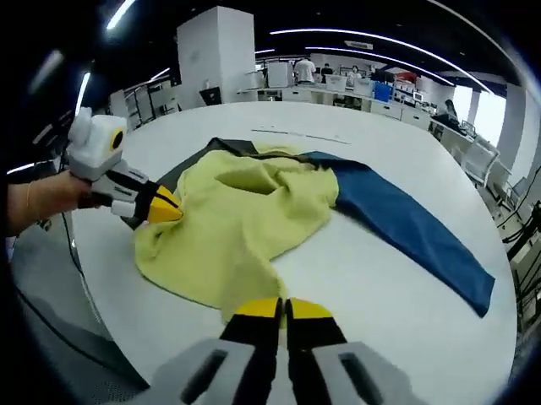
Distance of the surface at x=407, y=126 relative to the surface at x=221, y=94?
The 3D distance between the surface at x=221, y=94 and the surface at x=407, y=126 comes to 2.50 metres.
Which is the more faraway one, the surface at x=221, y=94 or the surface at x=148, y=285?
Comparing the surface at x=221, y=94 with the surface at x=148, y=285, the object at greater depth is the surface at x=221, y=94.
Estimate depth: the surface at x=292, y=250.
The distance between the lens and the surface at x=292, y=250 is 0.19 metres.
